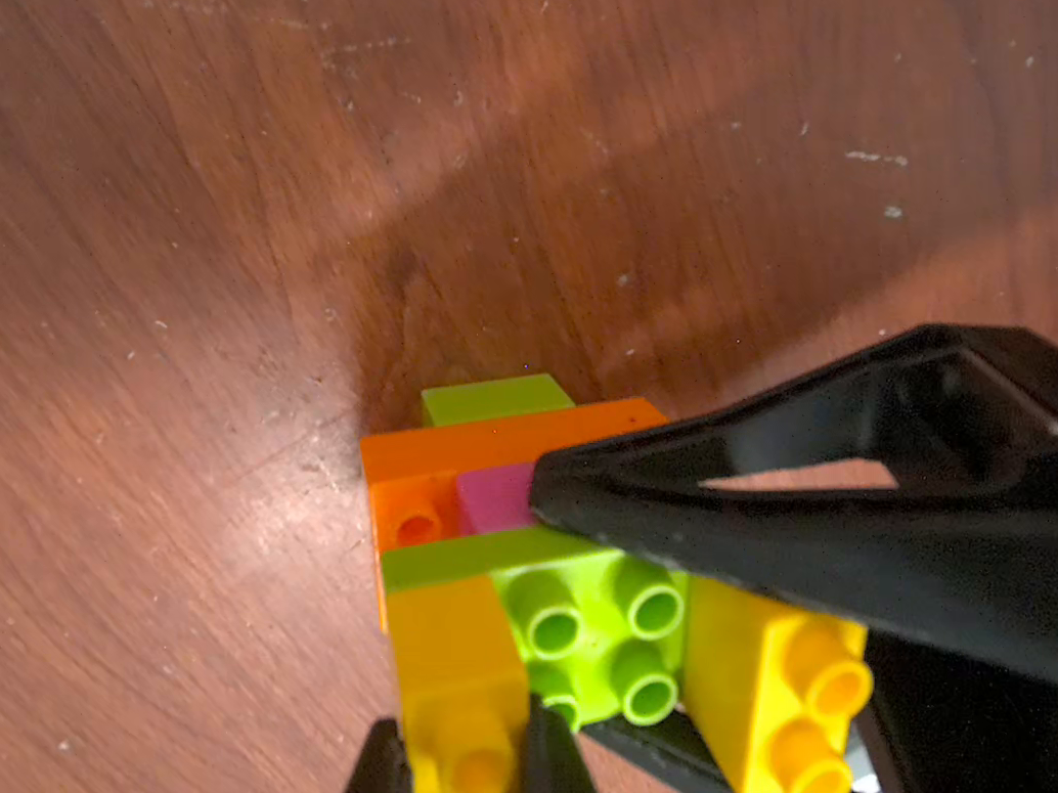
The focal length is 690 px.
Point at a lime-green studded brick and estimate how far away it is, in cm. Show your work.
Position in the image: (509, 396)
Endpoints: (423, 409), (563, 390)
Size in the image = sqrt((563 - 423)**2 + (409 - 390)**2) = 141 px
Physical size ~ 3.2 cm
Depth = focal length * physical size / size in the image = 690 * 3.2 / 141 = 15.7 cm
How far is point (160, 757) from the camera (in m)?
0.185
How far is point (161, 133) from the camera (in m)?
0.132
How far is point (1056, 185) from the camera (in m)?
0.180
